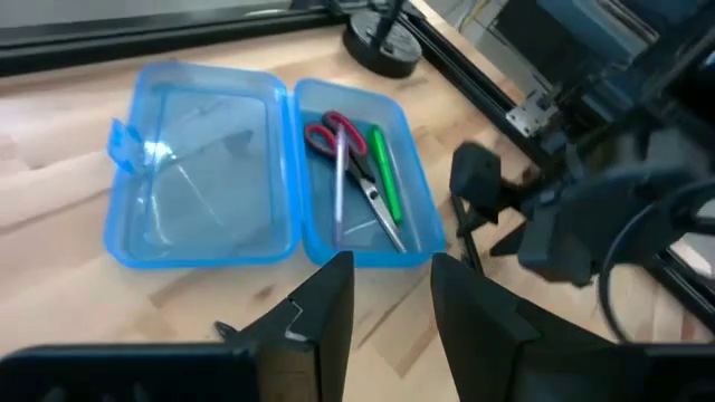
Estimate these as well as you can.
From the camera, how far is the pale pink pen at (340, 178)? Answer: 37.4 centimeters
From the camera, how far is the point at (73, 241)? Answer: 25.6 centimeters
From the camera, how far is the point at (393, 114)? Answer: 45.2 centimeters
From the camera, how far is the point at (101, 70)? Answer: 34.2 centimeters
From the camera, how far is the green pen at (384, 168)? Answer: 41.9 centimeters
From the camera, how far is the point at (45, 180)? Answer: 27.0 centimeters
